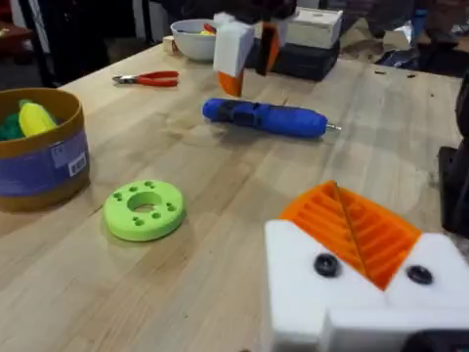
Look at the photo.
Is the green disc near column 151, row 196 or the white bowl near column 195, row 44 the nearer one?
The green disc is closer.

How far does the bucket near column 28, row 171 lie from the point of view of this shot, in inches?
14.7 in, roughly.

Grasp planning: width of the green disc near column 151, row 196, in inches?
Probably around 3.4 in.

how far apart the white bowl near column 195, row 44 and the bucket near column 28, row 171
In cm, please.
Roughly 53.6 cm in a straight line.

